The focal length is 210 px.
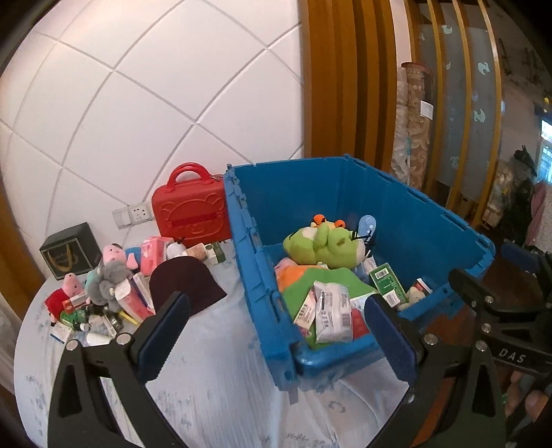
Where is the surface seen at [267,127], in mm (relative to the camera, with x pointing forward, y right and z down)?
(770, -31, -419)

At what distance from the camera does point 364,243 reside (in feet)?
1.687

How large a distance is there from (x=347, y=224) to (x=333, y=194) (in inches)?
4.53

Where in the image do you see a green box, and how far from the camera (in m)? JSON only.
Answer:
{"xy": [388, 284], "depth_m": 0.403}

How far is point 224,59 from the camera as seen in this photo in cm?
56.0

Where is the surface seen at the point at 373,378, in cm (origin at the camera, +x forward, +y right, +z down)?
(33.0, 20.6, 30.4)

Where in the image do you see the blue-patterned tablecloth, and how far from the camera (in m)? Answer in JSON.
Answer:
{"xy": [214, 386], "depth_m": 0.342}

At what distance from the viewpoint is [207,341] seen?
0.436 metres

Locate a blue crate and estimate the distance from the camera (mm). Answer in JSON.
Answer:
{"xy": [407, 221], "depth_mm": 429}

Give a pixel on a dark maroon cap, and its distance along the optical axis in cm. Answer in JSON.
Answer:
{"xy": [186, 283], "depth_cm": 51.7}

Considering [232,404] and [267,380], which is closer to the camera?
[232,404]

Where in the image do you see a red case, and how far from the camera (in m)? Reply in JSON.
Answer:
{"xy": [191, 214], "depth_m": 0.655}

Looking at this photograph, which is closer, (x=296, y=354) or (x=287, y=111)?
(x=296, y=354)

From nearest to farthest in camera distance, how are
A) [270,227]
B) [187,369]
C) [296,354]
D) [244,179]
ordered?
[296,354]
[187,369]
[244,179]
[270,227]

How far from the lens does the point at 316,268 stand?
43.2cm

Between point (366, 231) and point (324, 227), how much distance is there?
150mm

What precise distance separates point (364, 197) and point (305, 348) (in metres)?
0.528

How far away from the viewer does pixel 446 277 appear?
324 millimetres

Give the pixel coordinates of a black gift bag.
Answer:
(67, 250)

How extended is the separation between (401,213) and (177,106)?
30.46 inches

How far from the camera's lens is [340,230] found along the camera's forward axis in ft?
1.478

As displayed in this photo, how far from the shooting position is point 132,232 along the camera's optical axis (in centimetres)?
74.0

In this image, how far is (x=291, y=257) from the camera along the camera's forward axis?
53.8cm
